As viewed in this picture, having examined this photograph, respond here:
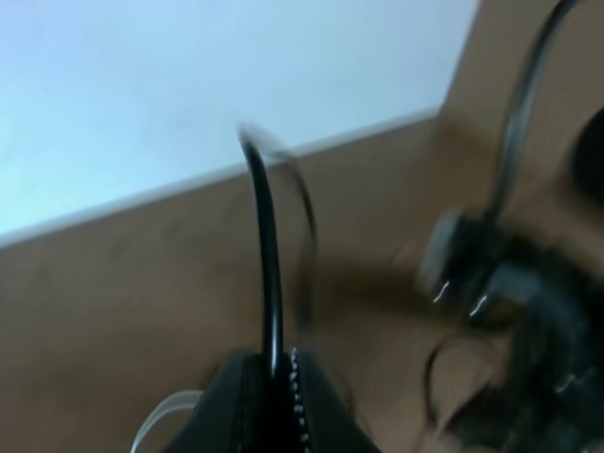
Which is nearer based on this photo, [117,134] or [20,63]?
[20,63]

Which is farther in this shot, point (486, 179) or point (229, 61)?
point (486, 179)

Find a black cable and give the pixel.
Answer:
(267,252)

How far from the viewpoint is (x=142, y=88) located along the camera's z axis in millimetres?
599

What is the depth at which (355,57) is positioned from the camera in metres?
0.824

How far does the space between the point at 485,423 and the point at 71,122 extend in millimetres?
606

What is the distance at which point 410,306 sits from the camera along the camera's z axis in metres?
0.626

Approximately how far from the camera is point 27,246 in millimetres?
602

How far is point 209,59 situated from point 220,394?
2.151 feet

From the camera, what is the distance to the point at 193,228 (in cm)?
68.1

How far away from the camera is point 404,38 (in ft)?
2.868

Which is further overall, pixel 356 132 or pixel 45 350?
pixel 356 132

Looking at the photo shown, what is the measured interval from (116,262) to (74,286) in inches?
2.67

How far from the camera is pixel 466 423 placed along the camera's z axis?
9.13 inches

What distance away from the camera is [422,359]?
22.19 inches

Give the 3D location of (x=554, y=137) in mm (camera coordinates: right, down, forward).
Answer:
(532, -188, 903)

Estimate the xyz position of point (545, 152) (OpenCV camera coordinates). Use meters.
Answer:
(0.530, -0.161, 0.932)

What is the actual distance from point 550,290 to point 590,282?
0.021 metres
